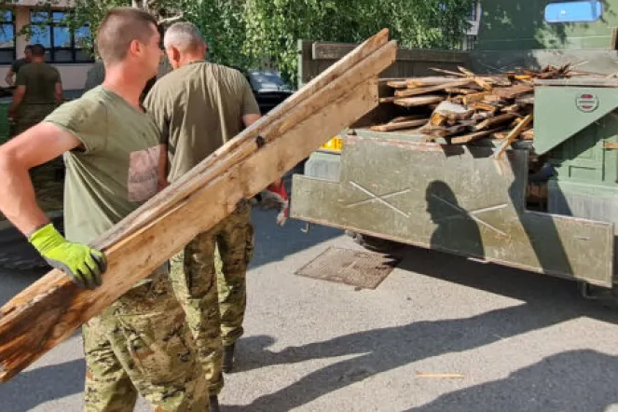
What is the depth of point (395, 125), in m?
4.617
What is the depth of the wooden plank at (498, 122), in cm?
427.3
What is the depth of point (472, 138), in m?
4.117
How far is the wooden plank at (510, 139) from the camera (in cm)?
401.6
